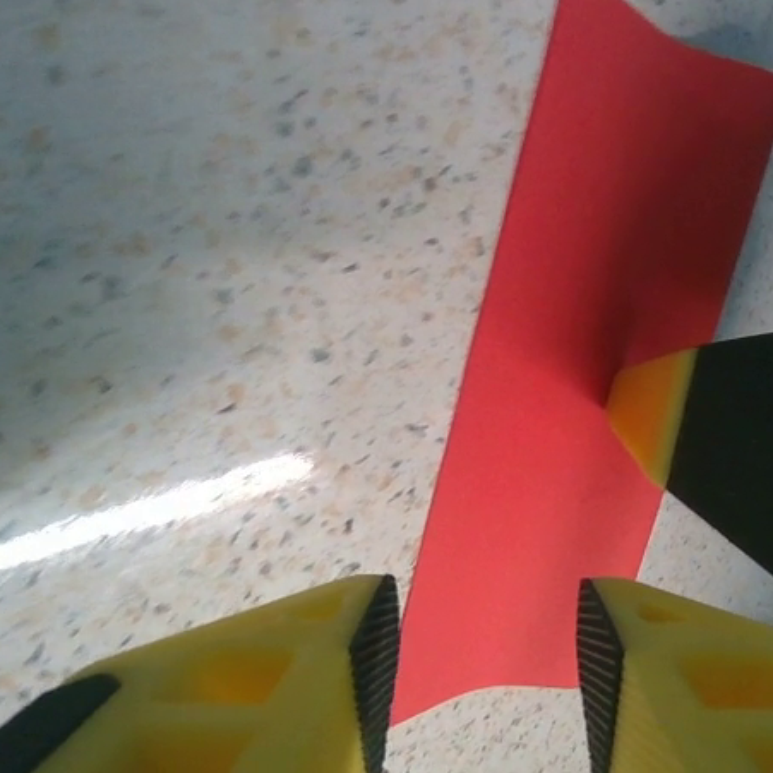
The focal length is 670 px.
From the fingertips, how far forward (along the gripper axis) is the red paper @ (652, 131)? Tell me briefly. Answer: Around 128 mm forward.
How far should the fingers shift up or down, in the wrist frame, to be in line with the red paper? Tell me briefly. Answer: Shift 46 mm up to line up.
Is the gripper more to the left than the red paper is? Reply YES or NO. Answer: YES
